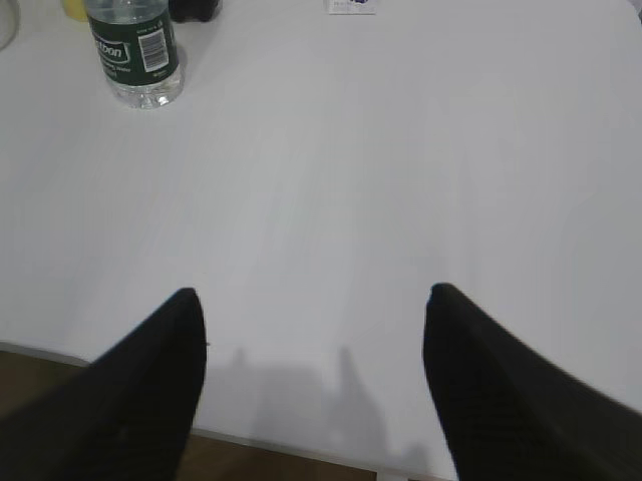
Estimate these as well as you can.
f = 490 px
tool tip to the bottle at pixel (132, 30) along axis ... 26.7 cm
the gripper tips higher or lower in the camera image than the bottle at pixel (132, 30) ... Lower
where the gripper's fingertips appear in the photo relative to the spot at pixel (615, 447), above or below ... Above
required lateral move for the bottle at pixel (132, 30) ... Left
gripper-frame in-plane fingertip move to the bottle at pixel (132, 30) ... 12.2 cm left; 5.2 cm up
